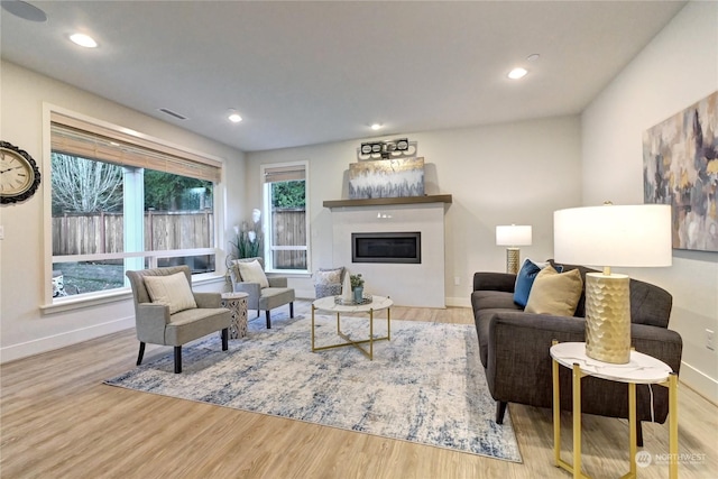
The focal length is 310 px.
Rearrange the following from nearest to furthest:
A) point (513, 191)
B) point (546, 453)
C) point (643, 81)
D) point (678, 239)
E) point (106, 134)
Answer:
1. point (546, 453)
2. point (678, 239)
3. point (643, 81)
4. point (106, 134)
5. point (513, 191)

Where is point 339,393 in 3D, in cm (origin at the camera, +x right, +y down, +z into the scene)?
(-14, 108, 220)

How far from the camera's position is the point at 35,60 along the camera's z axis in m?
2.84

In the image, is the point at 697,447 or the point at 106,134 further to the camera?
the point at 106,134

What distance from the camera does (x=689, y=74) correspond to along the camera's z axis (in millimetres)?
2230

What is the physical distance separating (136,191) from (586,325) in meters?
4.97

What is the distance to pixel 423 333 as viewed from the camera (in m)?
3.51

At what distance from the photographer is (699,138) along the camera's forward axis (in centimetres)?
211

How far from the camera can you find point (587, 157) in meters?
4.16

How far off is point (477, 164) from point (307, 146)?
2906 millimetres

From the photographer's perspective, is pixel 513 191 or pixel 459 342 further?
pixel 513 191

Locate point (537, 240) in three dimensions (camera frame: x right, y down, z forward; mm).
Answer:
(2589, 16, 4539)

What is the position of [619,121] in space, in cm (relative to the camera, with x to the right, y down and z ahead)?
(269, -121, 323)

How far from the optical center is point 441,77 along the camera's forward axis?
3.22 m

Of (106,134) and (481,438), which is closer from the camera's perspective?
(481,438)

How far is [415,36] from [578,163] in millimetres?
3258

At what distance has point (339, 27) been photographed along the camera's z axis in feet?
7.93

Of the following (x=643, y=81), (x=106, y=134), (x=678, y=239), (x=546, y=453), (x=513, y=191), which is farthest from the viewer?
(x=513, y=191)

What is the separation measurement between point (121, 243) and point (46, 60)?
2.03 metres

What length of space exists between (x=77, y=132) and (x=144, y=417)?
3.23 m

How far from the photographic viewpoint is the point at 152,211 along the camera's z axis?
4.38m

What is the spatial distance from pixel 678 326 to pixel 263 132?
520cm

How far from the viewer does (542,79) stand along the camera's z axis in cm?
328
